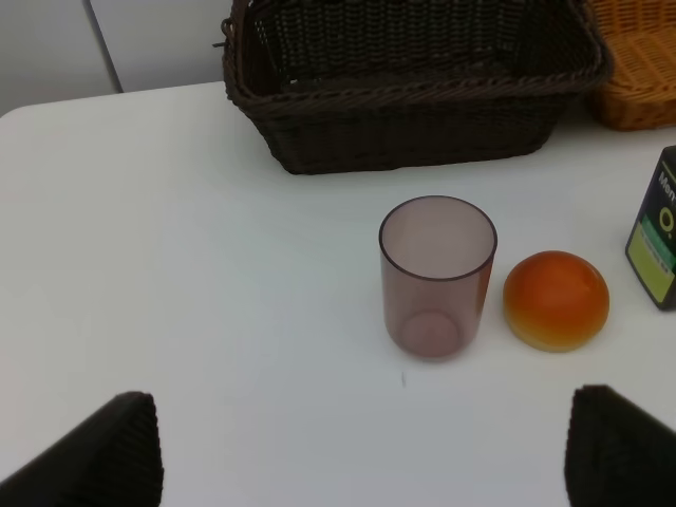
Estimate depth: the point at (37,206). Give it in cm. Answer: Roughly 55.3 cm
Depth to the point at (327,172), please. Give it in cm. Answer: Roughly 56.6 cm
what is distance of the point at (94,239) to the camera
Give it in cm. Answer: Roughly 52.7 cm
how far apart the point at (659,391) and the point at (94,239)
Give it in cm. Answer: Roughly 43.7 cm
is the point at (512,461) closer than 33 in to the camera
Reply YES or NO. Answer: YES
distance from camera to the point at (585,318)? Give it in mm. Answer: Roughly 424 mm
